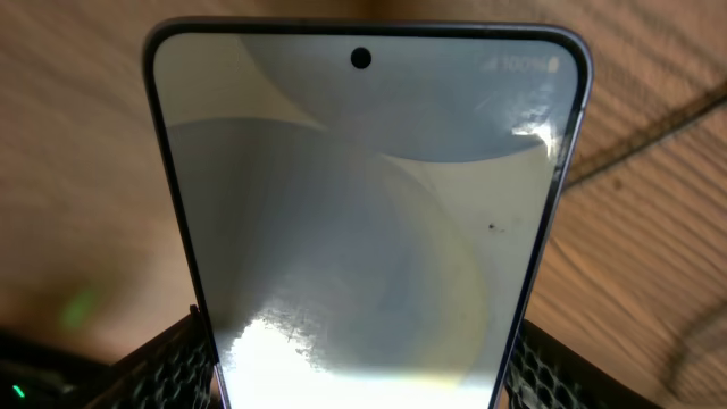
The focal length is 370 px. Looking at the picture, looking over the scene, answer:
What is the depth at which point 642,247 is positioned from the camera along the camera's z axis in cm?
21.3

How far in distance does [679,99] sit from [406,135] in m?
0.156

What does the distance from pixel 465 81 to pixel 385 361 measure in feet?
0.219

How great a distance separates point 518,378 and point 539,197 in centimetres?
4.6

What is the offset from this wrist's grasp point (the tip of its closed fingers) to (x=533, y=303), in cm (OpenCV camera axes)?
(11.8, 3.5, 16.0)

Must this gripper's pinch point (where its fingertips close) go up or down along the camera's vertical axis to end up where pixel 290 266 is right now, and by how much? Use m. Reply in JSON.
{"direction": "up", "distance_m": 0.021}

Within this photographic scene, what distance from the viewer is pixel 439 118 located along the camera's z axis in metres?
0.064

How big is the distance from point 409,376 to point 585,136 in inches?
5.43

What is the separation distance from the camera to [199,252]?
78mm

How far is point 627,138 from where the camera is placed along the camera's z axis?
16.6 centimetres

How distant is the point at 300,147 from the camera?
2.64 inches

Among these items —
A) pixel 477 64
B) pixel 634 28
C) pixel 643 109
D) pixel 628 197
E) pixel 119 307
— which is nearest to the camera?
pixel 477 64

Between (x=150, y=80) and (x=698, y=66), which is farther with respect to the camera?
(x=698, y=66)

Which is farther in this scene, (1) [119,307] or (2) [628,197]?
(1) [119,307]

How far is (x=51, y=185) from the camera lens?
0.203 metres

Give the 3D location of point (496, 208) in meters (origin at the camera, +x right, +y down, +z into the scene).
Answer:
(0.025, 0.001, 0.070)

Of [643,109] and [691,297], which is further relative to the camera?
[691,297]

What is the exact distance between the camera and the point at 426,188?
0.069m

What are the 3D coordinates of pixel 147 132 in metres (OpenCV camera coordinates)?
(-0.105, -0.035, 0.177)

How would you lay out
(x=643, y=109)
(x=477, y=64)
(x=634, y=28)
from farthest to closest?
(x=643, y=109) > (x=634, y=28) > (x=477, y=64)

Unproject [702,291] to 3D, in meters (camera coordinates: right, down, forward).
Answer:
(0.219, 0.056, 0.237)

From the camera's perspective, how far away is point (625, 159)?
0.569 ft

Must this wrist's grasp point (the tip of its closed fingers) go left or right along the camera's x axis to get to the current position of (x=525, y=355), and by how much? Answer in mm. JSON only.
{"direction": "right", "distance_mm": 38}

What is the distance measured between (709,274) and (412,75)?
27.0 cm

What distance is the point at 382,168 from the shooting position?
68 mm

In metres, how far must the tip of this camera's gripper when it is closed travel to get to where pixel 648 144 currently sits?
0.162

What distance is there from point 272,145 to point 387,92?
0.023 meters
